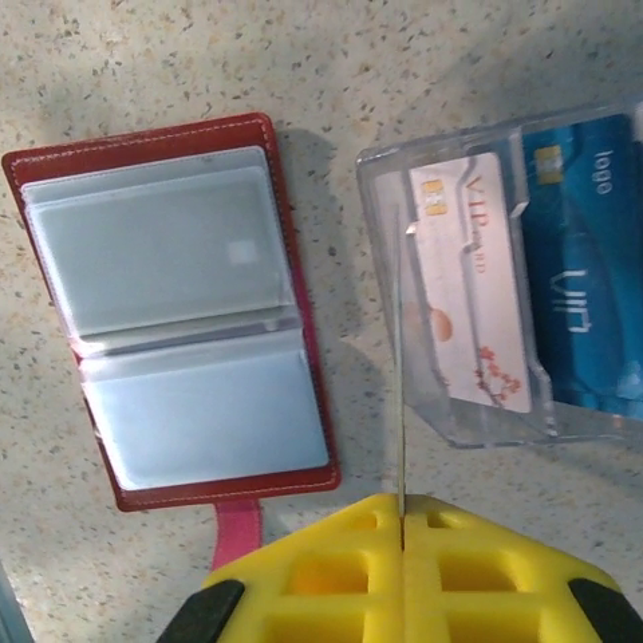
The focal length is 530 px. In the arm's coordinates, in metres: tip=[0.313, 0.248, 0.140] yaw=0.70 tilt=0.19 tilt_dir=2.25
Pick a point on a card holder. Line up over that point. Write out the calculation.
Card holder: at (160, 228)
Going straight down, the gripper lands at: (400, 336)
Error right in the picture ≈ -0.090 m
Error up in the picture ≈ 0.042 m
Picture right, in the arm's axes = (cos(yaw), sin(yaw)) = (cos(0.70), sin(0.70)) = (0.765, 0.644)
Picture up, in the arm's axes = (-sin(yaw), cos(yaw)) = (-0.644, 0.765)
Move = error right · picture right + error up · picture up = -0.090 · (0.765, 0.644) + 0.042 · (-0.644, 0.765) = (-0.096, -0.026) m
New position = tip + move = (0.313, 0.248) + (-0.096, -0.026) = (0.217, 0.222) m
Length of the move = √((-0.096)² + (-0.026)²) = 0.099 m
Lined up already (within 0.02 m)? 0.099 ≥ 0.02, so no
